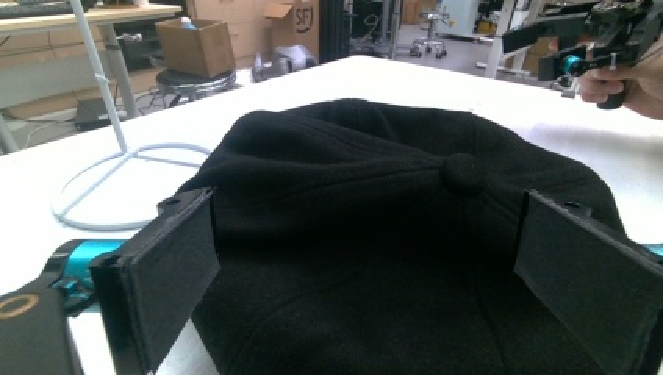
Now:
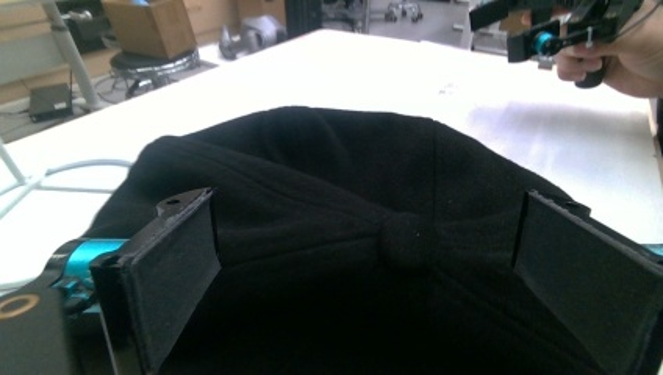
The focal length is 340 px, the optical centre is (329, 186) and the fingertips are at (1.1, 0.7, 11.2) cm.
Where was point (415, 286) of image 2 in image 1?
[467, 208]
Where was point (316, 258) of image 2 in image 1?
[395, 181]
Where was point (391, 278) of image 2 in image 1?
[450, 200]
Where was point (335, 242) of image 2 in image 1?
[408, 172]
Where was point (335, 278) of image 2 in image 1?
[406, 199]
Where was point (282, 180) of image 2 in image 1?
[356, 141]
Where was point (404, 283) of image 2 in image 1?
[459, 205]
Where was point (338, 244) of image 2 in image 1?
[411, 173]
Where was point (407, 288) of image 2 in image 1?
[462, 208]
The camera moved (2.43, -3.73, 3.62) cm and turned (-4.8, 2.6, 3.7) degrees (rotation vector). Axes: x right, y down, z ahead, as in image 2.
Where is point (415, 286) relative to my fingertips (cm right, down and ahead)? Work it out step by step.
In image 1: (467, 208)
Lens distortion: small
Corrected for the turn = (467, 208) rotated by (4.8, -2.6, -3.7) degrees = (449, 171)
Parallax in y = 171 - 286 = -115 px
Pixels from centre = 171 - 186 = -15 px
Depth = (focal length × move down - pixels from centre × move ahead) / parallax = (340 × (-3.73) - (-15) × 3.62) / (-115) = (-1268.2 - (-54.3)) / (-115) = -1213.9 / (-115) = 10.6 cm
Right of the camera = (x - centre x) × depth / focal length = (415 - 329) × 10.6 / 340 = 2.7 cm
Down from the camera = (y - centre y) × depth / focal length = (286 - 186) × 10.6 / 340 = 3.1 cm
Offset = (right, down, depth) - fingertips = (2.7, 3.1, 10.6) - (1.1, 0.7, 11.2) = (1.6, 2.4, -0.6) cm
Between the fingers? no
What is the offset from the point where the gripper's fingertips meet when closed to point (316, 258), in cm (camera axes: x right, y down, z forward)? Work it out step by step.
In image 1: (395, 181)
Lens distortion: small
Corrected for the turn = (395, 181) rotated by (4.8, -2.6, -3.7) degrees = (378, 149)
Parallax in y = 149 - 258 = -109 px
Pixels from centre = 149 - 186 = -37 px
Depth = (focal length × move down - pixels from centre × move ahead) / parallax = (340 × (-3.73) - (-37) × 3.62) / (-109) = (-1268.2 - (-133.94)) / (-109) = -1134.26 / (-109) = 10.4 cm
Right of the camera = (x - centre x) × depth / focal length = (316 - 329) × 10.4 / 340 = -0.4 cm
Down from the camera = (y - centre y) × depth / focal length = (258 - 186) × 10.4 / 340 = 2.2 cm
Offset = (right, down, depth) - fingertips = (-0.4, 2.2, 10.4) - (1.1, 0.7, 11.2) = (-1.5, 1.5, -0.8) cm
Between the fingers? maybe
